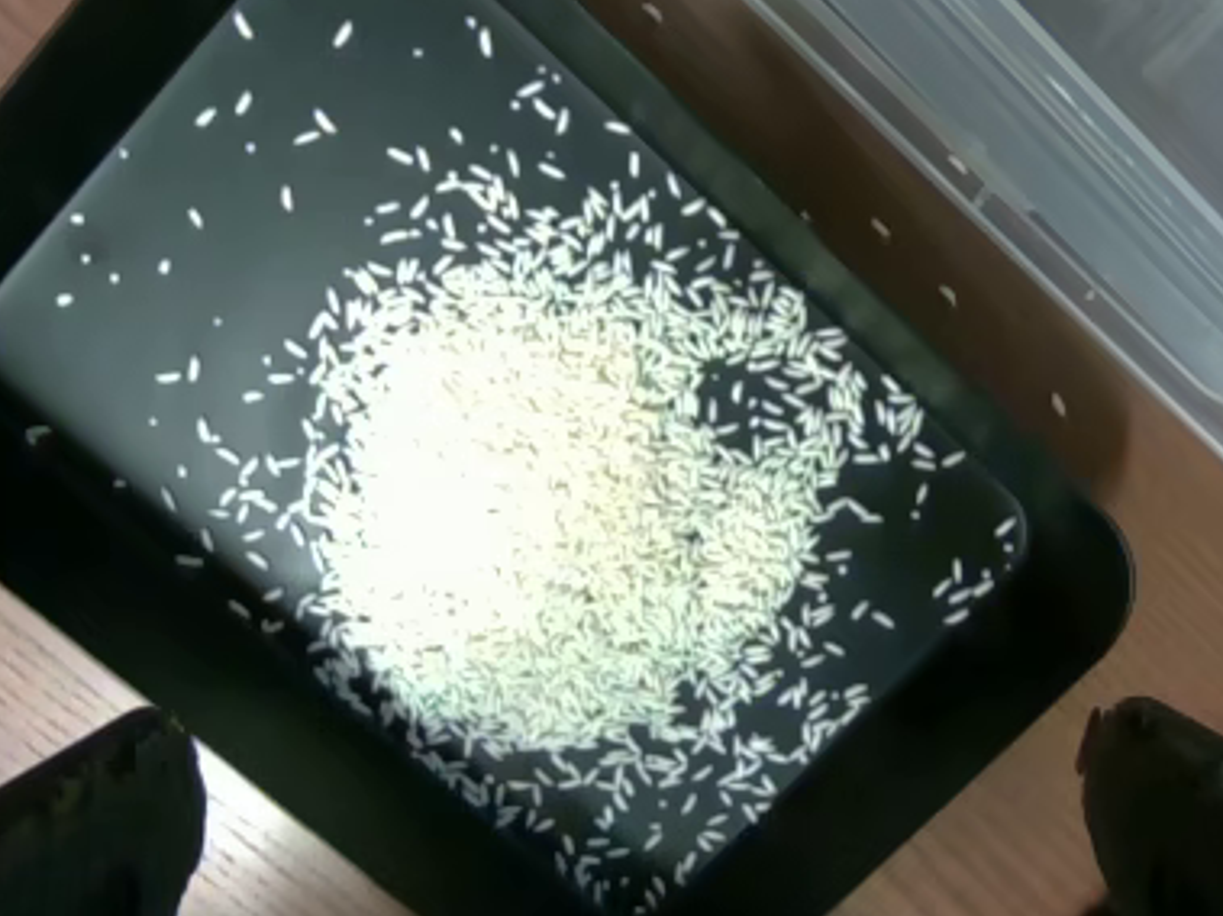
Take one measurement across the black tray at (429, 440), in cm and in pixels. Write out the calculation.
Real span ≈ 27.9 cm
Edge pixels: (33, 59), (871, 867)
Span in the image = √((871 − 33)² + (867 − 59)²) = 1164 px
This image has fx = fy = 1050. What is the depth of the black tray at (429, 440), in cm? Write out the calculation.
Distance from the camera = focal length × real span ÷ span in the image = 1050 × 27.9 ÷ 1164 = 25.2 cm
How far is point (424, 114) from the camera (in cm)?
26.1
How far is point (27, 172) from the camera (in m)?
0.244
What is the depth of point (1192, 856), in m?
0.079
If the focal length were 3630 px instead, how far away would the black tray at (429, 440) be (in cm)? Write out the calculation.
Distance from the camera = focal length × real span ÷ span in the image = 3630 × 27.9 ÷ 1164 = 87.0 cm
